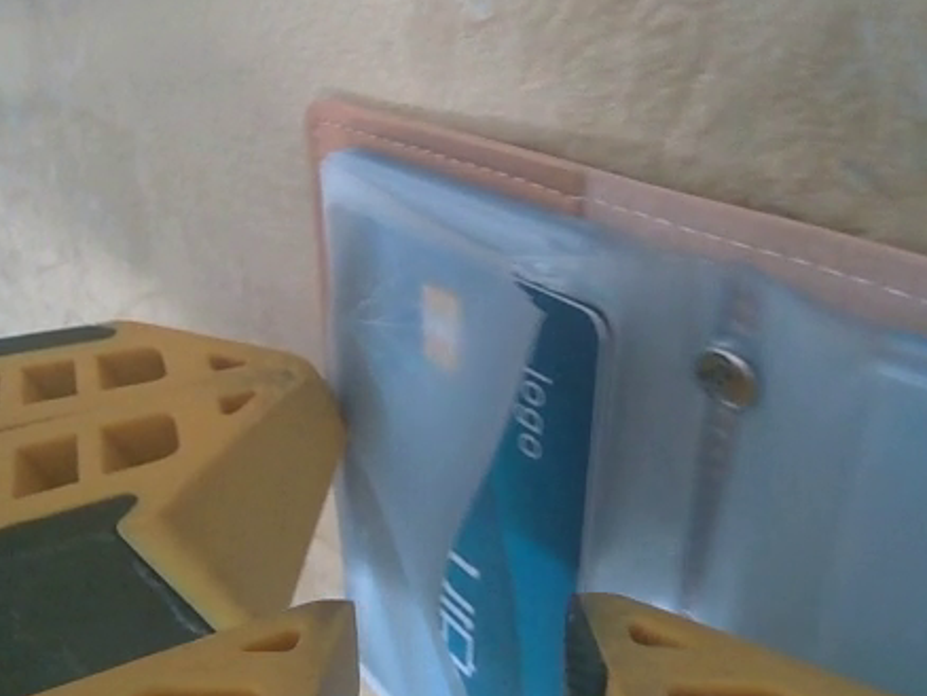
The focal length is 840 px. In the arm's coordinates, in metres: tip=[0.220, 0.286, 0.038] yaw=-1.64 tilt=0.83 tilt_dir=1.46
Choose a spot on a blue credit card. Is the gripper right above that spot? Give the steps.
Blue credit card: pixel (519, 508)
Where the gripper would land: (576, 560)
Offset right in the image ~ -0.009 m
Offset up in the image ~ 0.003 m
Image right, in the arm's axes = (cos(yaw), sin(yaw)) = (cos(-1.64), sin(-1.64)) = (-0.069, -0.998)
Image up, in the arm's axes = (-sin(yaw), cos(yaw)) = (0.998, -0.069)
Move = offset right * image right + offset up * image up = -0.009 * (-0.069, -0.998) + 0.003 * (0.998, -0.069) = (0.004, 0.009) m
New position = tip + move = (0.220, 0.286) + (0.004, 0.009) = (0.224, 0.295) m
Distance to move = sqrt(0.004**2 + 0.009**2) = 0.010 m
Lined up (within 0.02 m)? 0.010 < 0.02, so yes
